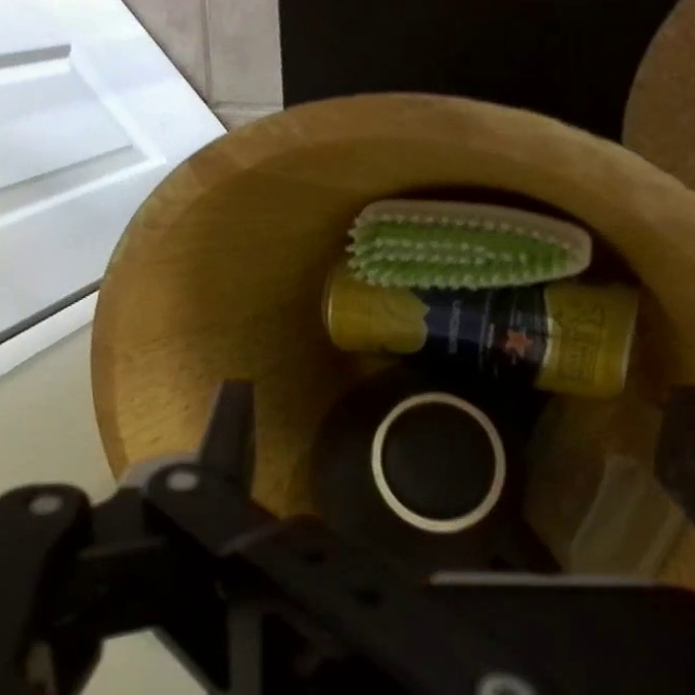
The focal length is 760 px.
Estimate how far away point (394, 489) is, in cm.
32.2
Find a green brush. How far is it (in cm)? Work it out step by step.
Location: (427, 242)
Endpoints: (352, 243), (591, 246)
Size in pixels = sqrt((591 - 352)**2 + (246 - 243)**2) = 239 px
Actual size ~ 10.1 cm
Depth = focal length * actual size / size in pixels = 760 * 10.1 / 239 = 32.1 cm
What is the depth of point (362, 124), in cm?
24.6
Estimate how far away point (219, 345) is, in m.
0.379
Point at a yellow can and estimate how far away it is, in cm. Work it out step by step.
Location: (547, 332)
Endpoints: (324, 316), (632, 342)
Size in pixels = sqrt((632 - 324)**2 + (342 - 316)**2) = 309 px
Actual size ~ 14.2 cm
Depth = focal length * actual size / size in pixels = 760 * 14.2 / 309 = 34.9 cm
